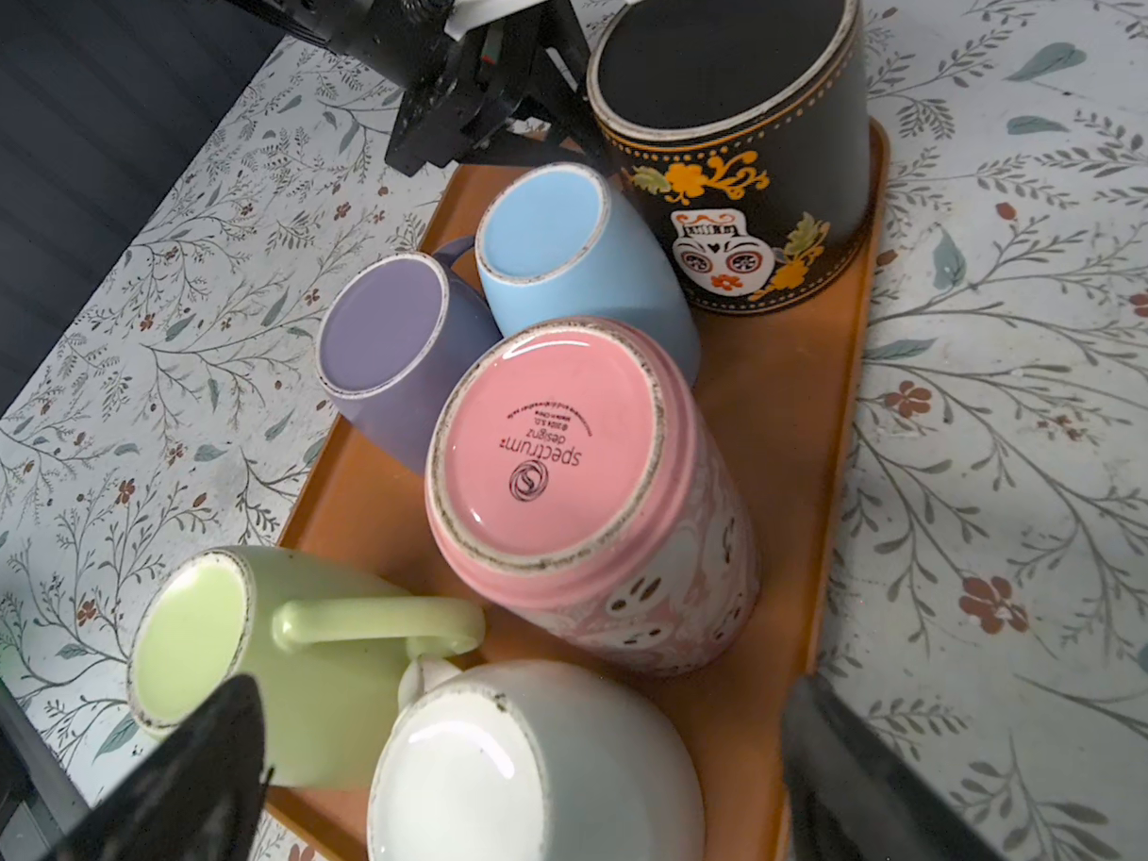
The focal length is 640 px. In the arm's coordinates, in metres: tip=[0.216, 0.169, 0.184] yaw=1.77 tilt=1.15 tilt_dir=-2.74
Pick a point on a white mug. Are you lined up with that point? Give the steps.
White mug: pixel (533, 807)
Spot straight below the gripper: (722, 788)
Error right in the image ≈ -0.028 m
Error up in the image ≈ -0.008 m
Image right, in the arm's axes = (cos(yaw), sin(yaw)) = (cos(1.77), sin(1.77)) = (-0.198, 0.980)
Image up, in the arm's axes = (-sin(yaw), cos(yaw)) = (-0.980, -0.198)
Move = error right · image right + error up · image up = -0.028 · (-0.198, 0.980) + (-0.008) · (-0.980, -0.198) = (0.013, -0.026) m
New position = tip + move = (0.216, 0.169) + (0.013, -0.026) = (0.229, 0.143) m
Length of the move = √(0.013² + (-0.026)²) = 0.029 m
Lined up (within 0.02 m)? 0.029 ≥ 0.02, so no
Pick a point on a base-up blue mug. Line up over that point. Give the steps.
Base-up blue mug: pixel (571, 257)
Spot straight below the gripper: (722, 788)
Error right in the image ≈ -0.008 m
Error up in the image ≈ 0.149 m
Image right, in the arm's axes = (cos(yaw), sin(yaw)) = (cos(1.77), sin(1.77)) = (-0.198, 0.980)
Image up, in the arm's axes = (-sin(yaw), cos(yaw)) = (-0.980, -0.198)
Move = error right · image right + error up · image up = -0.008 · (-0.198, 0.980) + 0.149 · (-0.980, -0.198) = (-0.144, -0.037) m
New position = tip + move = (0.216, 0.169) + (-0.144, -0.037) = (0.072, 0.132) m
Length of the move = √((-0.144)² + (-0.037)²) = 0.149 m
Lined up before the move (within 0.02 m)? 0.149 ≥ 0.02, so no
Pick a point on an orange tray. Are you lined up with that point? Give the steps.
Orange tray: pixel (791, 352)
Spot straight below the gripper: (722, 788)
Error right in the image ≈ 0.061 m
Error up in the image ≈ 0.153 m
Image right, in the arm's axes = (cos(yaw), sin(yaw)) = (cos(1.77), sin(1.77)) = (-0.198, 0.980)
Image up, in the arm's axes = (-sin(yaw), cos(yaw)) = (-0.980, -0.198)
Move = error right · image right + error up · image up = 0.061 · (-0.198, 0.980) + 0.153 · (-0.980, -0.198) = (-0.162, 0.029) m
New position = tip + move = (0.216, 0.169) + (-0.162, 0.029) = (0.054, 0.198) m
Length of the move = √((-0.162)² + 0.029²) = 0.165 m
Lined up (within 0.02 m)? 0.165 ≥ 0.02, so no
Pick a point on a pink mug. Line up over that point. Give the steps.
Pink mug: pixel (590, 521)
Spot straight below the gripper: (722, 788)
Error right in the image ≈ -0.004 m
Error up in the image ≈ 0.049 m
Image right, in the arm's axes = (cos(yaw), sin(yaw)) = (cos(1.77), sin(1.77)) = (-0.198, 0.980)
Image up, in the arm's axes = (-sin(yaw), cos(yaw)) = (-0.980, -0.198)
Move = error right · image right + error up · image up = -0.004 · (-0.198, 0.980) + 0.049 · (-0.980, -0.198) = (-0.047, -0.014) m
New position = tip + move = (0.216, 0.169) + (-0.047, -0.014) = (0.169, 0.155) m
Length of the move = √((-0.047)² + (-0.014)²) = 0.049 m
Lined up before the move (within 0.02 m)? 0.049 ≥ 0.02, so no
